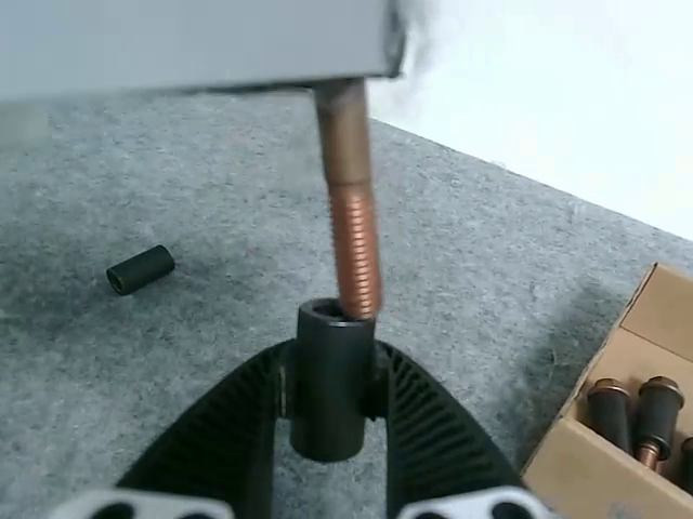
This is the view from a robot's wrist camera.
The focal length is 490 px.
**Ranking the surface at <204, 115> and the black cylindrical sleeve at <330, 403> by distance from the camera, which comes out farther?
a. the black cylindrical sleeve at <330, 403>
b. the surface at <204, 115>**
b.

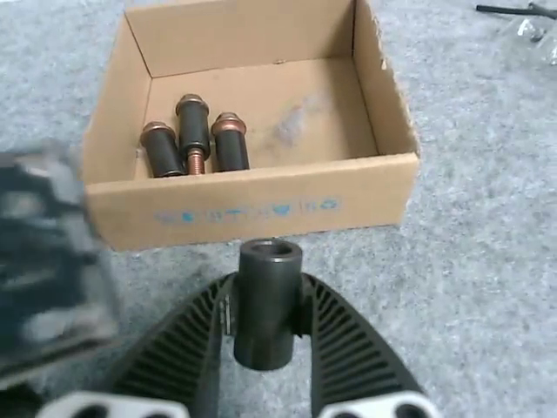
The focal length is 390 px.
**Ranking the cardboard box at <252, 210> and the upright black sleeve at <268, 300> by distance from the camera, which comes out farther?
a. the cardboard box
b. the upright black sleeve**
a.

